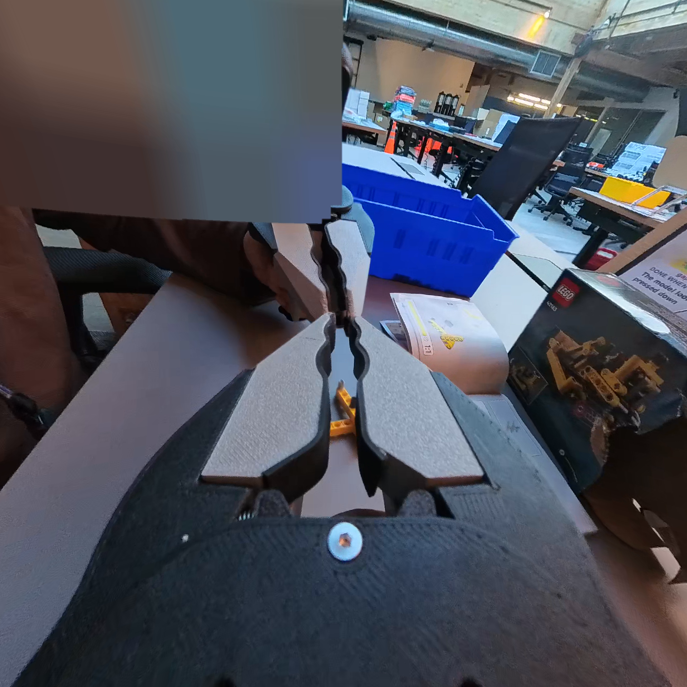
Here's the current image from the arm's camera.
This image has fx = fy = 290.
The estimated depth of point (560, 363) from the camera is 10 inches.
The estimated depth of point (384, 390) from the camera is 3 inches.
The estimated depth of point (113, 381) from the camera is 9 inches.
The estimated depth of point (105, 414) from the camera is 8 inches.
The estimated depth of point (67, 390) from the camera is 10 inches.
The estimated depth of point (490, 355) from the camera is 11 inches.
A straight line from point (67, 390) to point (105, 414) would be 4 inches long.
